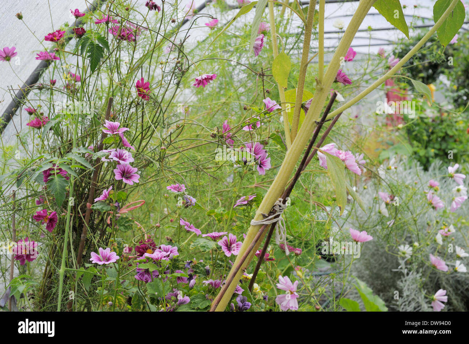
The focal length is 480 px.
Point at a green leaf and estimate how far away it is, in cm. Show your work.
Position in the image: (337, 179)
Endpoints: (332, 155), (343, 211)
Size in the image = sqrt((343 - 332)**2 + (211 - 155)**2) = 57 px
Real size ~ 9.8 cm
Distance = focal length * real size / size in the image = 480 * 9.8 / 57 = 82.5 cm
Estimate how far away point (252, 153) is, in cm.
110.1
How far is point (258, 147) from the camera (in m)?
1.112
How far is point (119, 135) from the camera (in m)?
1.072
